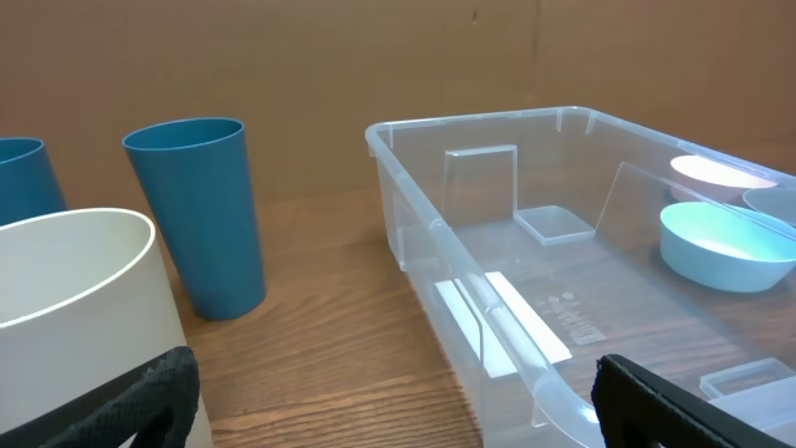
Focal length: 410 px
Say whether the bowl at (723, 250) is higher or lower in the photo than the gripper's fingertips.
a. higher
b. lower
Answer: a
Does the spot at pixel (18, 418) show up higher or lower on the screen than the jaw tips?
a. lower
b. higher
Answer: a
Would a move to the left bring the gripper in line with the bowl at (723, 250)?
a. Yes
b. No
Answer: b
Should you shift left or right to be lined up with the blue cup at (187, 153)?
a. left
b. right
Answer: a
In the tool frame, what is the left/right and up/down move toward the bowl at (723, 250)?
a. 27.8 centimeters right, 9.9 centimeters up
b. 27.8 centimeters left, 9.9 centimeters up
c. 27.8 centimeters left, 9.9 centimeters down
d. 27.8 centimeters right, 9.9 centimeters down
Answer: d
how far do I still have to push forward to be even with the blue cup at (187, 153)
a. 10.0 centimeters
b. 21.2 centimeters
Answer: b
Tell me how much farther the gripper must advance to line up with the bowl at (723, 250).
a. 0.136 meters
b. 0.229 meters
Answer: b
